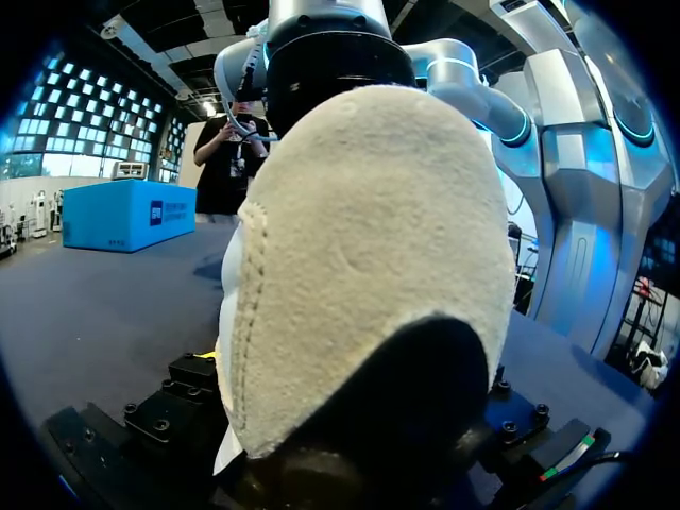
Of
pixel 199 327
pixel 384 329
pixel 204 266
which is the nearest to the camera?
pixel 384 329

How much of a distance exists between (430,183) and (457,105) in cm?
47.5

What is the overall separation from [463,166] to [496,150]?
26.47 inches

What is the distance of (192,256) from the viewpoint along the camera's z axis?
0.343 metres

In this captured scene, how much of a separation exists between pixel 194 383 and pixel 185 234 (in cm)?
62.6

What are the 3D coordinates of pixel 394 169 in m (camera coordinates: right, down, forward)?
(0.014, -0.022, 0.051)

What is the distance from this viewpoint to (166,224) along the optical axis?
16.86 inches

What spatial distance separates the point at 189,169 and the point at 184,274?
2697 millimetres

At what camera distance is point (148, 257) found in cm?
28.7

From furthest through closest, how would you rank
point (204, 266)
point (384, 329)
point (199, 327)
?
point (204, 266), point (199, 327), point (384, 329)

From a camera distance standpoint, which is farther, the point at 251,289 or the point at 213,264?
the point at 213,264

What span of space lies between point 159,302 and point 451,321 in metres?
0.238

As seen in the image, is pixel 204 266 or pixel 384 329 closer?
pixel 384 329

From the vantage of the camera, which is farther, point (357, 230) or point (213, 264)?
point (213, 264)

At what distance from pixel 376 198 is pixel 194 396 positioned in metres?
0.092

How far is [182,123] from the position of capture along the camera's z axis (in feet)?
12.313

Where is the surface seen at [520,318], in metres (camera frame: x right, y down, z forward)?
(0.255, 0.081, 0.230)

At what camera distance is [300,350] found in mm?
47

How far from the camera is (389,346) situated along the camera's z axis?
0.046m

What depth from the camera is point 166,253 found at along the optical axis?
0.334 meters

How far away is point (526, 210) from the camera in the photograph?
215.1 centimetres

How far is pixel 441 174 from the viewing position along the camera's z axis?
52mm

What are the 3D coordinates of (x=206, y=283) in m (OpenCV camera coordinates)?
(-0.161, 0.028, 0.241)
